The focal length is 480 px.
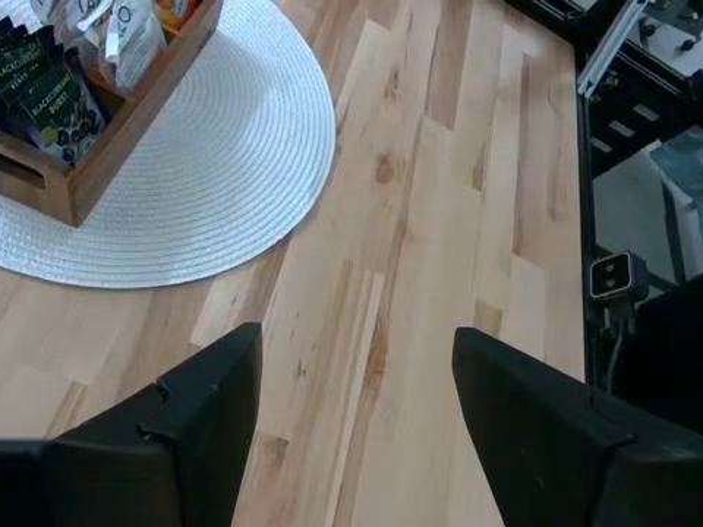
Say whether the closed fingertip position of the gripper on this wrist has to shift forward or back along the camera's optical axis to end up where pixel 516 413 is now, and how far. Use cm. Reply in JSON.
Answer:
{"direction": "back", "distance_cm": 2.8}

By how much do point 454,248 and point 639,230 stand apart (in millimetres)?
2256

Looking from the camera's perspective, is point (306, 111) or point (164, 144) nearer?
point (164, 144)

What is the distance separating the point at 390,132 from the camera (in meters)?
0.49

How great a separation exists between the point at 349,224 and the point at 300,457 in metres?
0.20

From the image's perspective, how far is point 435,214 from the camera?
474 mm

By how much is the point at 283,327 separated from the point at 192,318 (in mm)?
67

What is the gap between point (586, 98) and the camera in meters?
0.70

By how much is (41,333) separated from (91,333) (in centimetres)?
2.8

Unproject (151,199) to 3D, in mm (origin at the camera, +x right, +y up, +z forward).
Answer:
(-150, 48, 348)

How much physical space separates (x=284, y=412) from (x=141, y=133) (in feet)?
0.79

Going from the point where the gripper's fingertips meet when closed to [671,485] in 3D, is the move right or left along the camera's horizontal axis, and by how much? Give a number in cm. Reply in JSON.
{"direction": "right", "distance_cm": 3.0}

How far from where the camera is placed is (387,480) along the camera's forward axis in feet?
1.13

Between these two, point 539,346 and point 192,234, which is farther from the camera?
point 539,346

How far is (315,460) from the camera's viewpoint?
328 millimetres

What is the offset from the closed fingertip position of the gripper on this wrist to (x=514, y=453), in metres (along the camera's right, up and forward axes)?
(0.024, -0.013, -0.027)

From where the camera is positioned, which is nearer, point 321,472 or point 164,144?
point 321,472

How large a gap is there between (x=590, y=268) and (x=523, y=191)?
11.2 cm

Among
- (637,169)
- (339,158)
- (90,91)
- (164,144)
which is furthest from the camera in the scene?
(637,169)

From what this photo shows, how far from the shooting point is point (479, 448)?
95mm

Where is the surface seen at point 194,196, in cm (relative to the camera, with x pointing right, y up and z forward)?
(-12.3, 5.2, 36.4)

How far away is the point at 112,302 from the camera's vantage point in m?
0.31

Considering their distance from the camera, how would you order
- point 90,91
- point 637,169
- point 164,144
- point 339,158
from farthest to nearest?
point 637,169
point 339,158
point 164,144
point 90,91

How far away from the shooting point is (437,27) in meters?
0.61

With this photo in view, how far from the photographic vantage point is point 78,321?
29.6 cm

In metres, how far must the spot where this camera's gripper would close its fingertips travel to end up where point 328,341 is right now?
0.26

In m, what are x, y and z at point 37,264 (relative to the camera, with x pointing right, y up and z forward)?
(-0.205, 0.000, 0.296)
